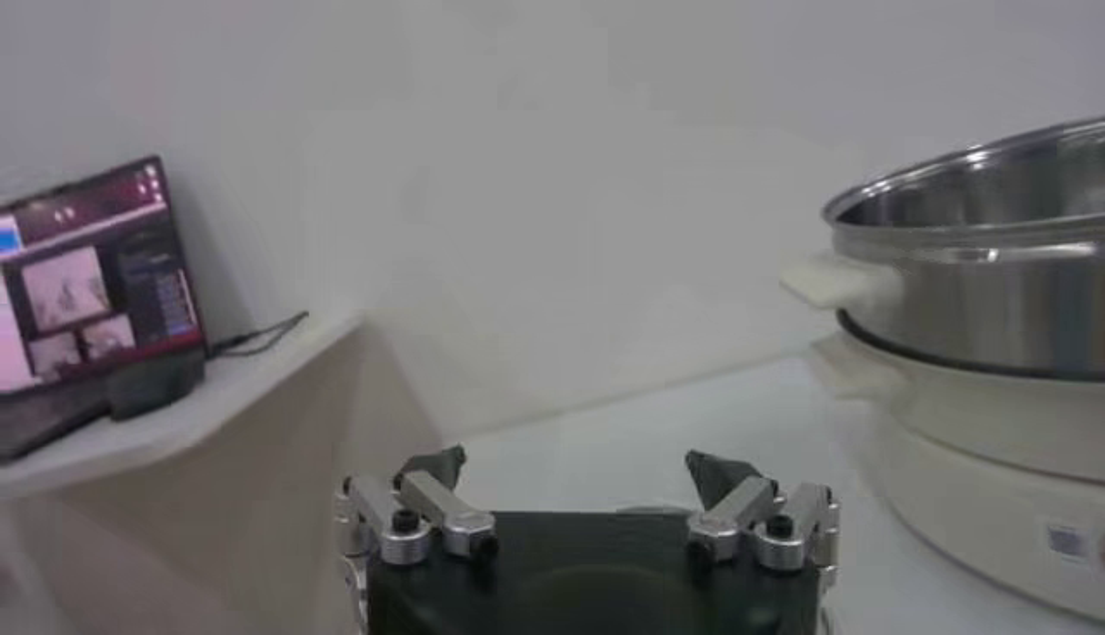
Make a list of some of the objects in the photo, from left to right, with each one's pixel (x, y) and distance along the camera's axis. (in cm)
black laptop: [95, 280], 71.3 cm
black cable: [225, 347], 71.9 cm
white electric steamer pot: [966, 290], 27.4 cm

